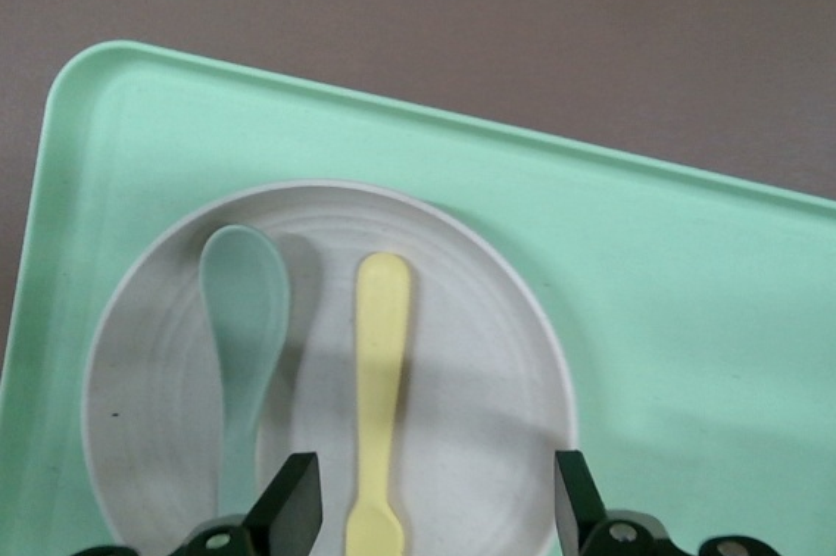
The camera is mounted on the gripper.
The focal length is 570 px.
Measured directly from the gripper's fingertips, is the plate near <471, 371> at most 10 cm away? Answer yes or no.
Yes.
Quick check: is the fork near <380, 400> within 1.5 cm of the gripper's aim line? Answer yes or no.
No.
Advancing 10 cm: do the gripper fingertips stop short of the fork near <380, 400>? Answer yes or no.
No.
